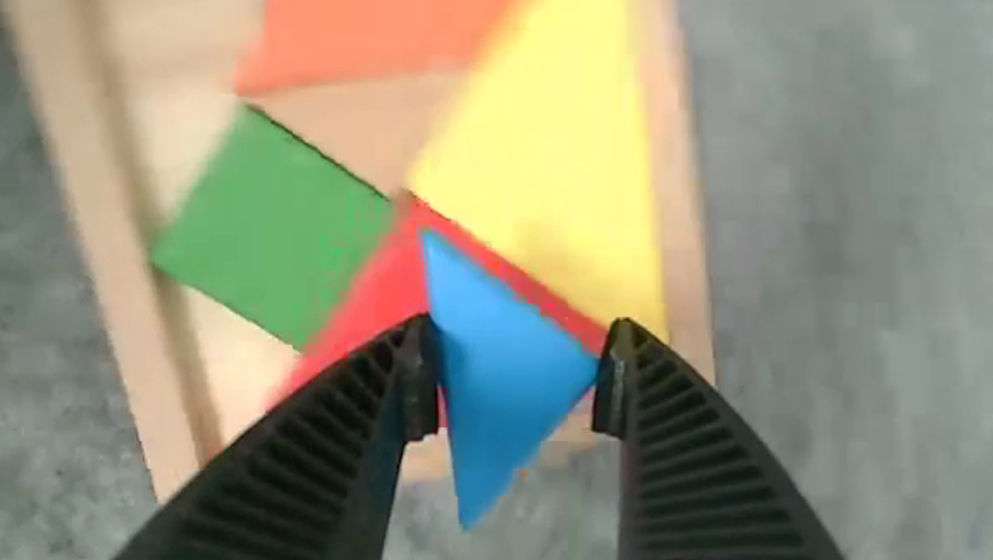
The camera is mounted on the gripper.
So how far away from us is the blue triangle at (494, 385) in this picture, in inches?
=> 5.5
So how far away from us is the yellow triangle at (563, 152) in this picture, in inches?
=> 6.2
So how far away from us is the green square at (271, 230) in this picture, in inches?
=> 6.0
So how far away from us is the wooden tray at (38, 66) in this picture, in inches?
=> 5.6
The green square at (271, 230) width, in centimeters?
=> 3.5
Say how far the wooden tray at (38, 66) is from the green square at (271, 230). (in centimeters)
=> 5.0
